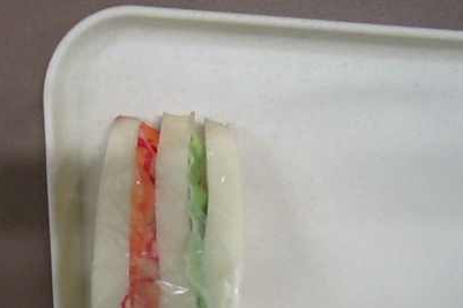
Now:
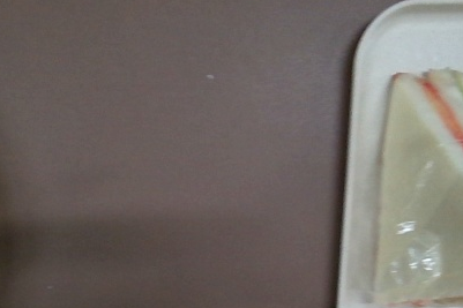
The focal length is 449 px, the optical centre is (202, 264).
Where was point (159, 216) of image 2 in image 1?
out of view
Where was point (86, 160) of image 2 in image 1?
out of view
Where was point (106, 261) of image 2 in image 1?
out of view
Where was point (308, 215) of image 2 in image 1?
[17, 307]
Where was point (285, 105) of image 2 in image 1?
out of view
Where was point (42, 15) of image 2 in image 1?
out of view
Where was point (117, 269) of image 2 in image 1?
out of view
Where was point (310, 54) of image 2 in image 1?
out of view
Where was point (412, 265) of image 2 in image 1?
out of view
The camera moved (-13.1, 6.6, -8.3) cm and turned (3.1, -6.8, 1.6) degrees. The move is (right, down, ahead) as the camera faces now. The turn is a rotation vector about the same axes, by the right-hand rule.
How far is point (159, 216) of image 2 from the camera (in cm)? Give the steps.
Same point in image 1: out of view, so can't triangulate
Estimated depth ≈ 30.1 cm
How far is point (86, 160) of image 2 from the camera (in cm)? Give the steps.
Same point in image 1: out of view, so can't triangulate
Estimated depth ≈ 29.3 cm
